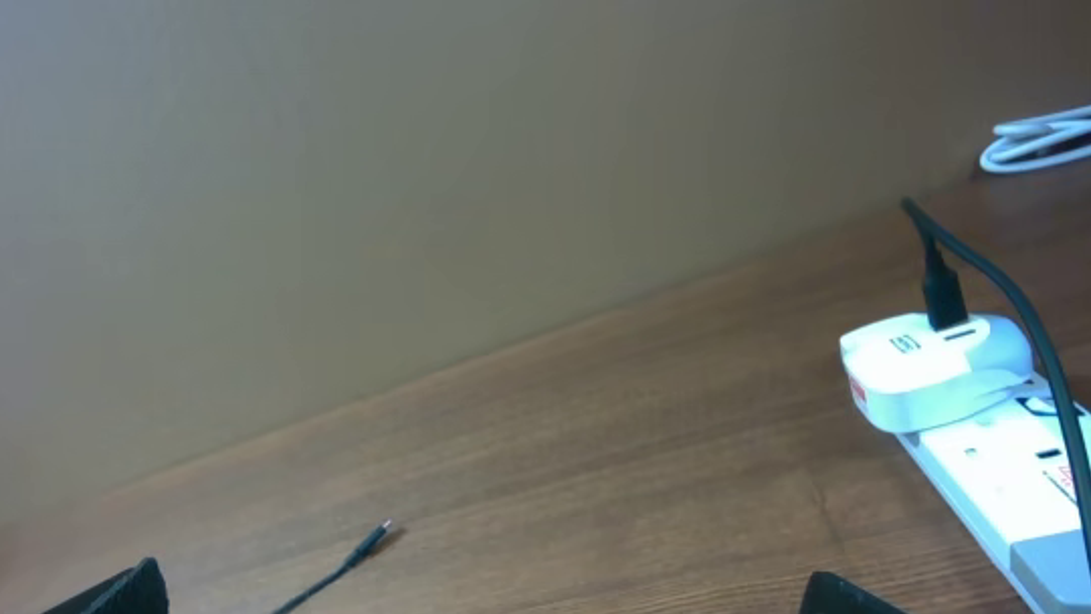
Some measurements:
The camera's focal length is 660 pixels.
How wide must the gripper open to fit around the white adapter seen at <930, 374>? 5.0 centimeters
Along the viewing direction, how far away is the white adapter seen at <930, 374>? 28.5 centimeters
